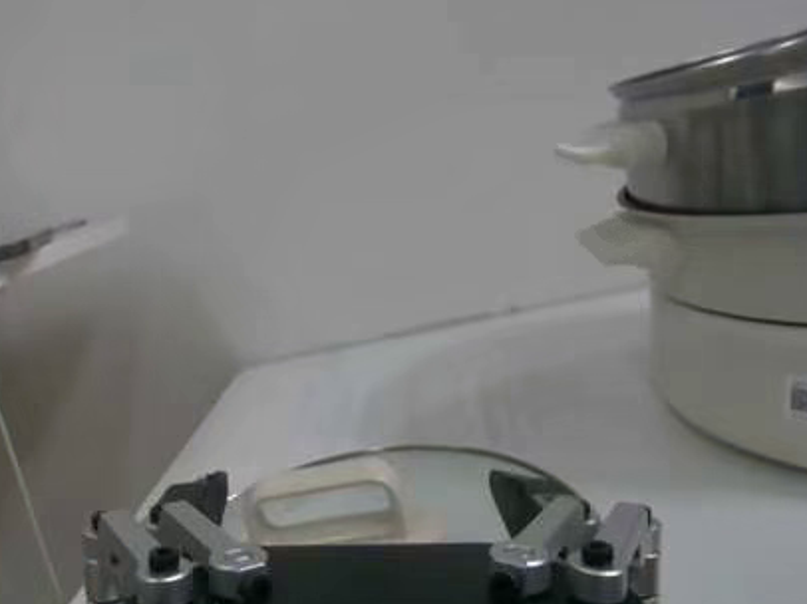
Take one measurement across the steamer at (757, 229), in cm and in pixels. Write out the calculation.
Physical size ≈ 21.3 cm
Opposite edges: (757, 44), (757, 455)
Size in the image = 455 − 44 = 411 px
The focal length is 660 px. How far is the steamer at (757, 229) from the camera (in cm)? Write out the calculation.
Distance = focal length × physical size / size in the image = 660 × 21.3 / 411 = 34.2 cm
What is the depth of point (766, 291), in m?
0.323
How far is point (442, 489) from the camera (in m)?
0.420
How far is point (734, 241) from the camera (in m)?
0.326
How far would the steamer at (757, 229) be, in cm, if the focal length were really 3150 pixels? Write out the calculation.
Distance = focal length × physical size / size in the image = 3150 × 21.3 / 411 = 163.2 cm
